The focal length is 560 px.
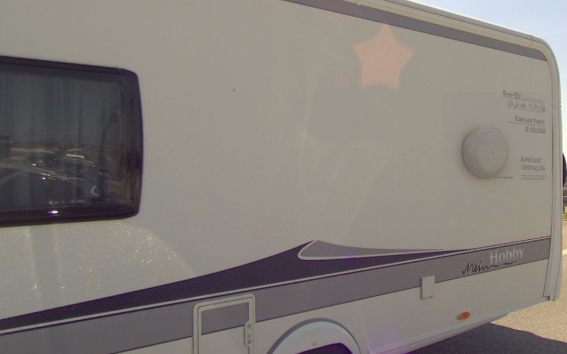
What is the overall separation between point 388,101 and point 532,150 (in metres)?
1.82

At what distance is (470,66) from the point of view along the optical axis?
149 inches

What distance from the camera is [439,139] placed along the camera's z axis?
11.8 feet

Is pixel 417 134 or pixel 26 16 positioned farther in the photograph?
pixel 417 134

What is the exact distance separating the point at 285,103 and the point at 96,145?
92cm

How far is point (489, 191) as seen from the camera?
3892 mm

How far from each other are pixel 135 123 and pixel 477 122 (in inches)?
94.4

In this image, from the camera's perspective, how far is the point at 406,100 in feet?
11.2

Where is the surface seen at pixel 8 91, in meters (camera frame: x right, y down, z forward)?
(-1.01, -0.30, 2.17)

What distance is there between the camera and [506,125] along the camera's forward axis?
401cm

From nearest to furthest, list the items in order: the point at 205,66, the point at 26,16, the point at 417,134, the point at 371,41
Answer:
the point at 26,16 → the point at 205,66 → the point at 371,41 → the point at 417,134

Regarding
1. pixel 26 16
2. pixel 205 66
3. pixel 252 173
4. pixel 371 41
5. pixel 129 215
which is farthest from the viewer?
pixel 371 41

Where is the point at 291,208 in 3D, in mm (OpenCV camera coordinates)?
(48, 155, 2911)

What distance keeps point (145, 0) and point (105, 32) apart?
238 millimetres

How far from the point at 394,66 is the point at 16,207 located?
2172 mm

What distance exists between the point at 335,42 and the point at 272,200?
95 cm

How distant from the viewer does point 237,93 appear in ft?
9.09

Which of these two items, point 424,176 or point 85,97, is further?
point 424,176

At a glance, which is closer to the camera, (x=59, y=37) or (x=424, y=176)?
(x=59, y=37)

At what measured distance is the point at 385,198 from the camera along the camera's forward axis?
3321 mm

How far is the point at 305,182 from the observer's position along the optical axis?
2912 millimetres

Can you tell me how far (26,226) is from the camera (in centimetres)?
221

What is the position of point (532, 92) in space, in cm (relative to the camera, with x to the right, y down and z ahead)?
(198, -64, 423)
